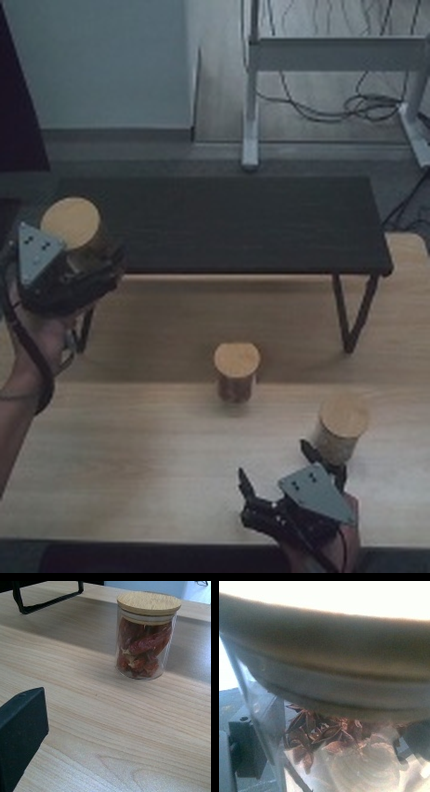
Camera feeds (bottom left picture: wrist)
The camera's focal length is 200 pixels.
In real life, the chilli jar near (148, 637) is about 10.0 centimeters long.
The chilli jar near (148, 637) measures 6.1 centimeters across.
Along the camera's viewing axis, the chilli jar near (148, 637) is 21.5 centimeters out.
